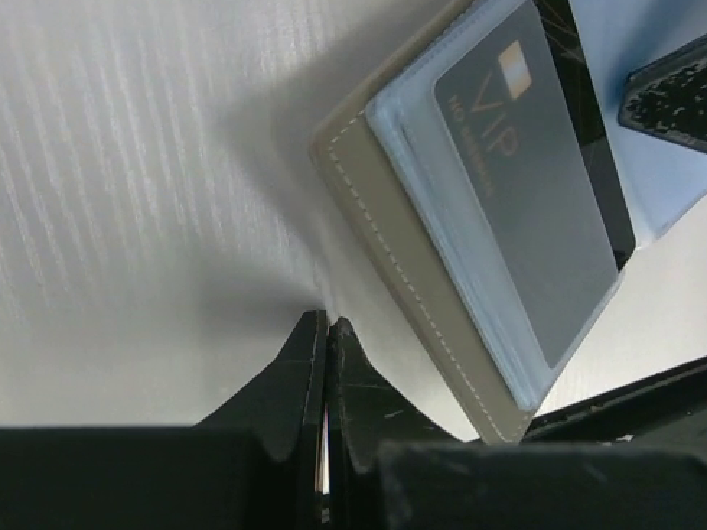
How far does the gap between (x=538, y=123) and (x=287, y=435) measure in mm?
100

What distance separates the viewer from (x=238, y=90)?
0.124 meters

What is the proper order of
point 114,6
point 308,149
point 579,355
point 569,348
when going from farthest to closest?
point 579,355 → point 569,348 → point 308,149 → point 114,6

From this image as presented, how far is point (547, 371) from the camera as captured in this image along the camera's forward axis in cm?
15.0

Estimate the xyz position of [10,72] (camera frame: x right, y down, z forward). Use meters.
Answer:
(-0.067, -0.037, 0.105)

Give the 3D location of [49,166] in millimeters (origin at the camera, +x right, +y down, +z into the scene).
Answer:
(-63, -20, 113)

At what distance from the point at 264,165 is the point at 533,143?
0.211 ft

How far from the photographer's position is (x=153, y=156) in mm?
121

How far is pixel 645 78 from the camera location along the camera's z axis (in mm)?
149

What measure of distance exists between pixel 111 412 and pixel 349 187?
81 millimetres

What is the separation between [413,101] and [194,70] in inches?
1.86

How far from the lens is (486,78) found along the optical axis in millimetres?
125

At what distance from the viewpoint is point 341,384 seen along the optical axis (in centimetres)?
9.7

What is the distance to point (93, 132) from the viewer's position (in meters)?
0.114

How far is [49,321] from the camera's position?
12.2cm

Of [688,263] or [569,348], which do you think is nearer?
[569,348]

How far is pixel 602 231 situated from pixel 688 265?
0.224 ft

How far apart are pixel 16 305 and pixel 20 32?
0.056 m

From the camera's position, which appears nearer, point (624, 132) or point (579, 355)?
point (624, 132)

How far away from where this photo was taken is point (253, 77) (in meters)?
0.124

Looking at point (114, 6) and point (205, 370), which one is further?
point (205, 370)

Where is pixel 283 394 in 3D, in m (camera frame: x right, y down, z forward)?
(-0.012, 0.021, 0.092)

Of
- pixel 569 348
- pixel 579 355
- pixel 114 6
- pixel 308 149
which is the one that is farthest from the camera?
pixel 579 355
